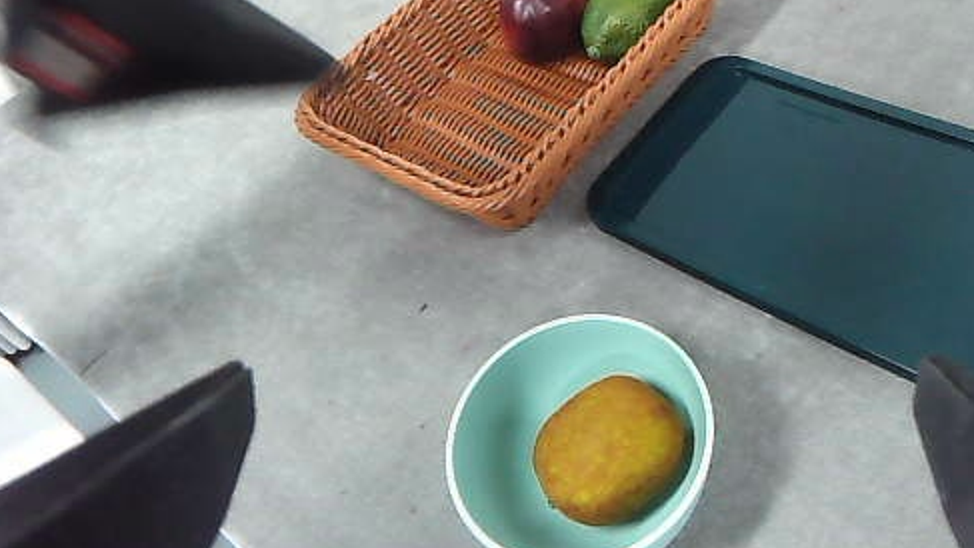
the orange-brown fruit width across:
0.071 m
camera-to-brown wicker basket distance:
0.628 m
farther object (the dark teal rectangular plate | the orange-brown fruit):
The dark teal rectangular plate
